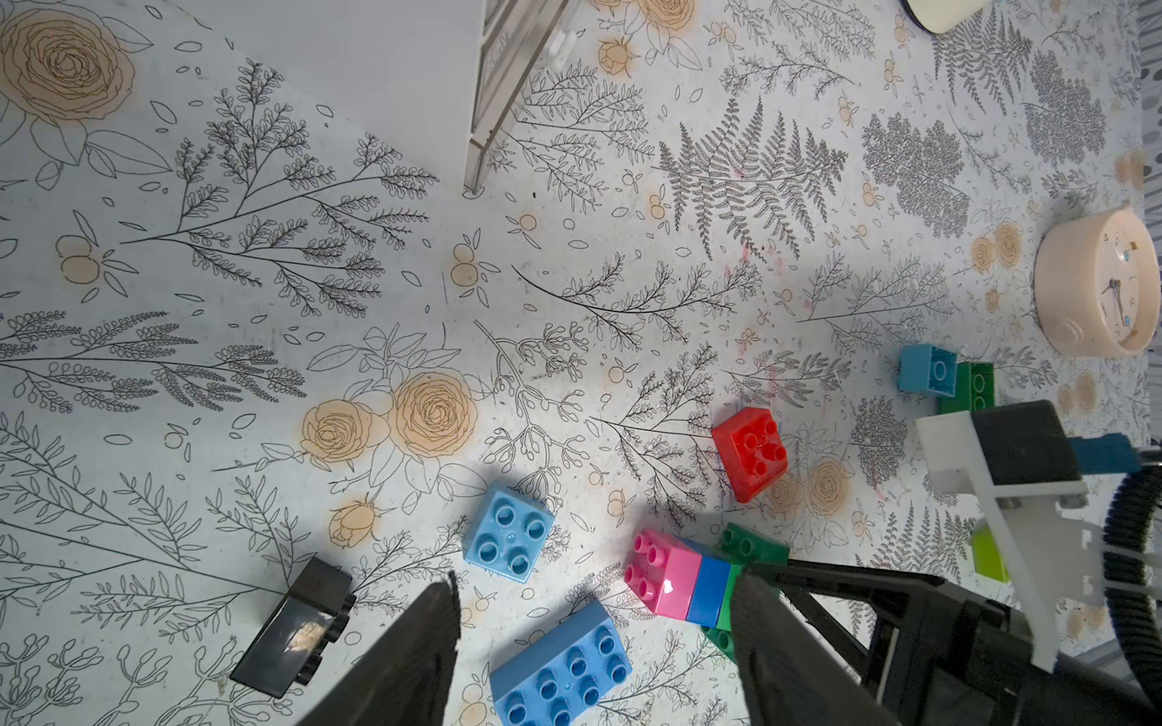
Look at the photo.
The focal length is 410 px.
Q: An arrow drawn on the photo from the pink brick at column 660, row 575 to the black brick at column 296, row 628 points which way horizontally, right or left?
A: Left.
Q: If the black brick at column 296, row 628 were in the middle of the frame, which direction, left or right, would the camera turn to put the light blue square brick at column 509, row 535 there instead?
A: Right.
